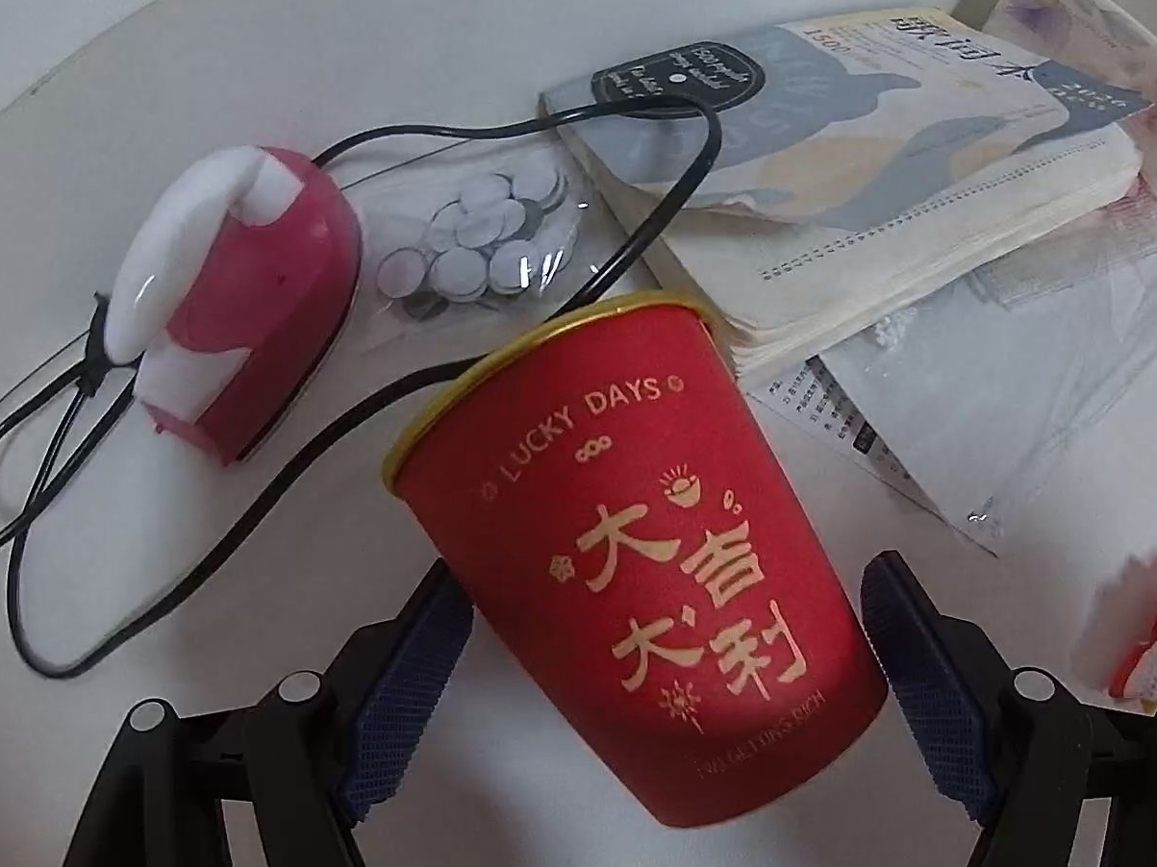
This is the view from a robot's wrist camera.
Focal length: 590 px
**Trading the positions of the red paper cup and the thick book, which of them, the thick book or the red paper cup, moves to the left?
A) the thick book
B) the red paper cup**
A)

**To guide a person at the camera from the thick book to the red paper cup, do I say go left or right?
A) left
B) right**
A)

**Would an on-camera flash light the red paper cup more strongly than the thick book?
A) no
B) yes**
B)

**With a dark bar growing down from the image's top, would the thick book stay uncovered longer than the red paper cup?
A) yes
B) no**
B)

